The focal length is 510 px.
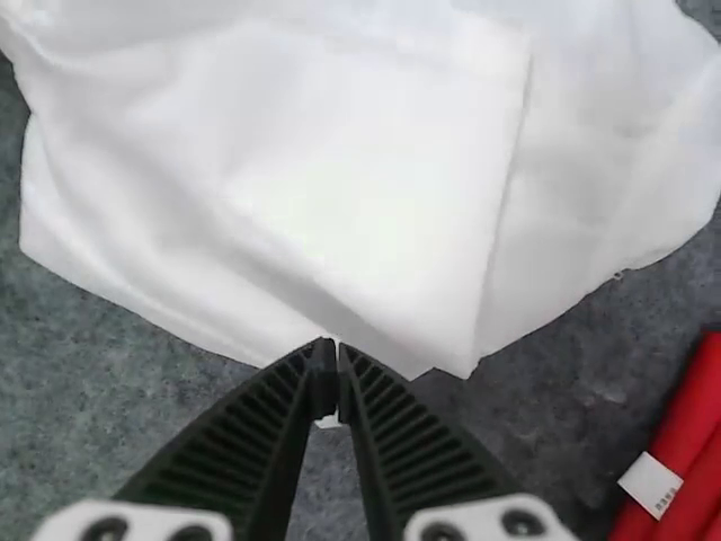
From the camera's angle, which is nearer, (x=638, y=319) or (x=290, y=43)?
(x=290, y=43)

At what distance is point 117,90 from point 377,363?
0.311ft

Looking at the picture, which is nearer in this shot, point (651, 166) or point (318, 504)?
point (651, 166)

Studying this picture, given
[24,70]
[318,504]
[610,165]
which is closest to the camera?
[24,70]

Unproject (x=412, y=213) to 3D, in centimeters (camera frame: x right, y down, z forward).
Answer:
(1.1, -1.5, 13.4)

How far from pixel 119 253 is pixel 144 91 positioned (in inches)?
1.67

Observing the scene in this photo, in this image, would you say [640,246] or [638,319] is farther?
[638,319]

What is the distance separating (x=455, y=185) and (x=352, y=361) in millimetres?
55

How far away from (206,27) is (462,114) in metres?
0.071

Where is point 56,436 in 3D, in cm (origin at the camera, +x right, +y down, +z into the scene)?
(-9.3, 4.9, 15.0)

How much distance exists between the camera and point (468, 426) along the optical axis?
174mm

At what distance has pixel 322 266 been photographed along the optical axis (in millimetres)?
131

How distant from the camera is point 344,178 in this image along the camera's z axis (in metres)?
0.134

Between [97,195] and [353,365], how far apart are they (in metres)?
0.081

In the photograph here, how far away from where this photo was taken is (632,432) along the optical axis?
18.5cm

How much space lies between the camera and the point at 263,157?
0.133m

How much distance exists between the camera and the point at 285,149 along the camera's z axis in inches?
5.28

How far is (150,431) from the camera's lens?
15.5cm

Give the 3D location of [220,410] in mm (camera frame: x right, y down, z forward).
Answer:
(-29, 27, 97)

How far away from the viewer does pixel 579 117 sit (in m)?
0.147

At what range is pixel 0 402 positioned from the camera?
14.6 cm

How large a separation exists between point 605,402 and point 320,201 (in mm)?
126

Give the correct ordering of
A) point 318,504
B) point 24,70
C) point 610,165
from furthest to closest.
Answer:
point 318,504, point 610,165, point 24,70
